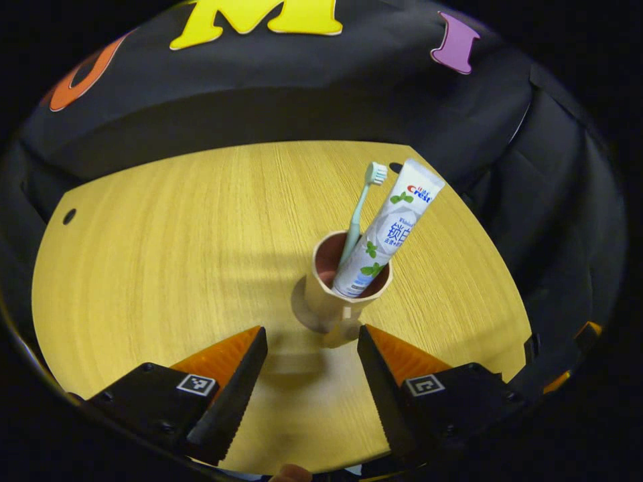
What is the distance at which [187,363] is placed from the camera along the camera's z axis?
0.073 m

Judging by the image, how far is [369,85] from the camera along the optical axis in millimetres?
283

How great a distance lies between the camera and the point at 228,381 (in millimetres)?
68

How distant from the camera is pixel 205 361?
0.260 ft

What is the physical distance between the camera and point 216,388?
0.057 metres

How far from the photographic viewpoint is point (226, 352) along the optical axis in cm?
9.5

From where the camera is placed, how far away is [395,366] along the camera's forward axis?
0.269 feet

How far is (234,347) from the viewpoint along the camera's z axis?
10.3cm

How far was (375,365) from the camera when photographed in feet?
0.314

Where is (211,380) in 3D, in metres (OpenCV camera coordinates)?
(-0.044, 0.063, 0.059)
